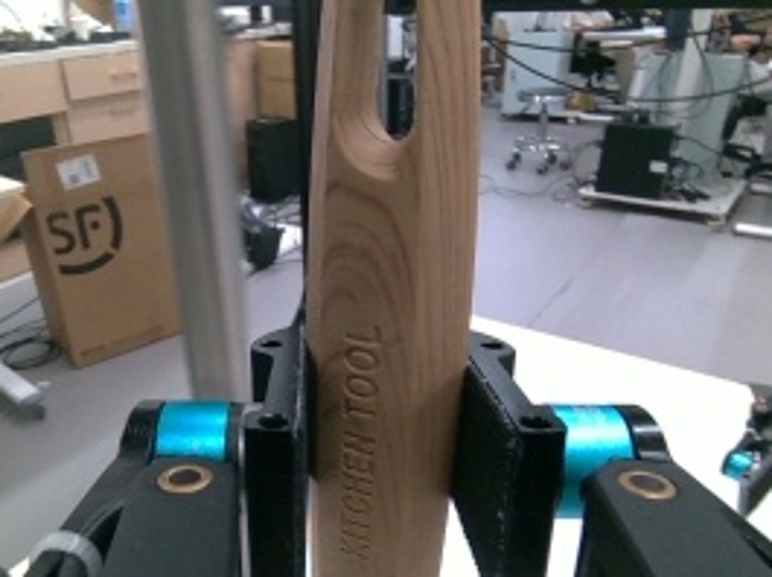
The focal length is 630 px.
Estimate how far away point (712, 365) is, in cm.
188.6
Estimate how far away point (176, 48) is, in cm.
13.1
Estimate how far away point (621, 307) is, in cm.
223.3
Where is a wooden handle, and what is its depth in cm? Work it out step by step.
Pixel: (394, 187)
Endpoints: (310, 344), (464, 349)
Size in the image = √((464 - 310)² + (349 - 344)²) = 154 px
True size ≈ 2.2 cm
Depth = focal length × true size / size in the image = 630 × 2.2 / 154 = 9.0 cm
